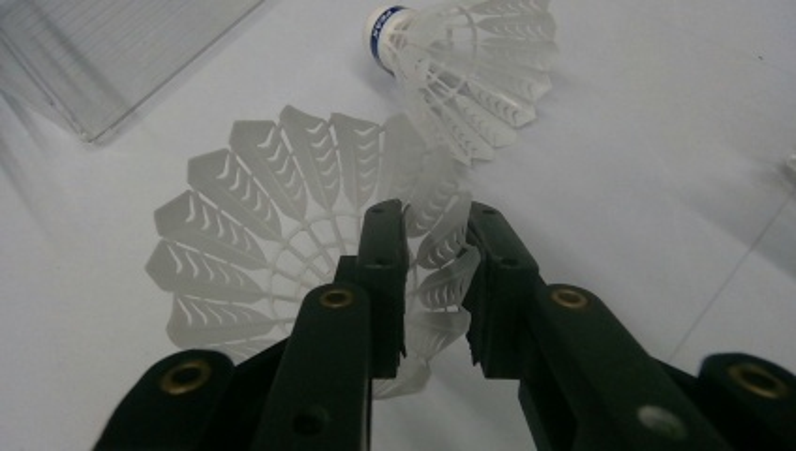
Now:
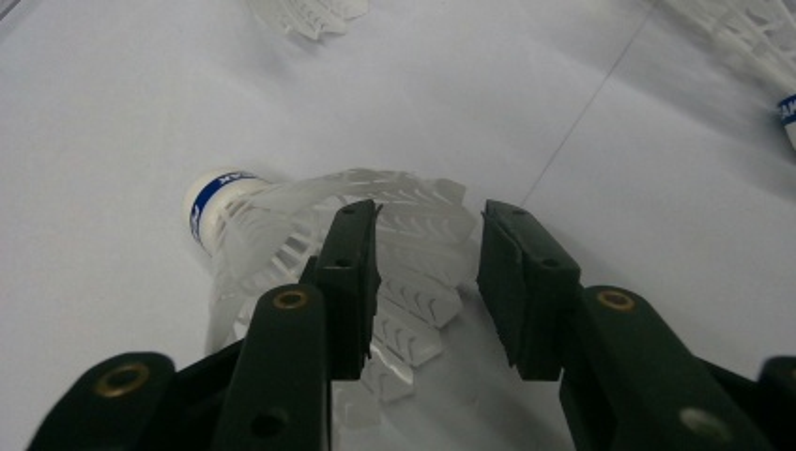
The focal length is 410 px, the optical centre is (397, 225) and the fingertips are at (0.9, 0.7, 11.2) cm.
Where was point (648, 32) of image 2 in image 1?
[790, 213]
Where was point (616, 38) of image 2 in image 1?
[759, 213]
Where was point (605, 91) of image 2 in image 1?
[748, 264]
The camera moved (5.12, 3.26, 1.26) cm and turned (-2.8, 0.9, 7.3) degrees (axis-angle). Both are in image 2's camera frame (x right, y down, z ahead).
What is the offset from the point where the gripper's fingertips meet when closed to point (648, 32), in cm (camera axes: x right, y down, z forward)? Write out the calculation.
In image 1: (790, 213)
Lens distortion: small
With the camera's turn undone = (790, 213) rotated by (2.8, -0.9, -7.3) degrees = (774, 144)
Disparity in x = 774 - 648 = 126 px
Pixels from centre = 774 - 397 = 377 px
Depth = (focal length × move right - pixels from centre × move ahead) / disparity = (410 × 5.12 - 377 × 1.26) / 126 = (2099.2 - 475.02) / 126 = 1624.18 / 126 = 12.9 cm
Right of the camera = (x - centre x) × depth / focal length = (648 - 397) × 12.9 / 410 = 7.9 cm
Down from the camera = (y - centre y) × depth / focal length = (32 - 225) × 12.9 / 410 = -6.1 cm
From the fingertips = (right, down, depth) - fingertips = (7.9, -6.1, 12.9) - (0.9, 0.7, 11.2) = (7.0, -6.8, 1.7) cm
Is that point where the fingertips would close? no
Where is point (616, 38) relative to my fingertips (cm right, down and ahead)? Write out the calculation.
In image 1: (759, 213)
Lens distortion: small
With the camera's turn undone = (759, 213) rotated by (2.8, -0.9, -7.3) degrees = (744, 148)
Disparity in x = 744 - 616 = 128 px
Pixels from centre = 744 - 397 = 347 px
Depth = (focal length × move right - pixels from centre × move ahead) / disparity = (410 × 5.12 - 347 × 1.26) / 128 = (2099.2 - 437.22) / 128 = 1661.98 / 128 = 13.0 cm
Right of the camera = (x - centre x) × depth / focal length = (616 - 397) × 13.0 / 410 = 6.9 cm
Down from the camera = (y - centre y) × depth / focal length = (38 - 225) × 13.0 / 410 = -5.9 cm
From the fingertips = (right, down, depth) - fingertips = (6.9, -5.9, 13.0) - (0.9, 0.7, 11.2) = (6.0, -6.6, 1.8) cm
Is that point where the fingertips would close? no
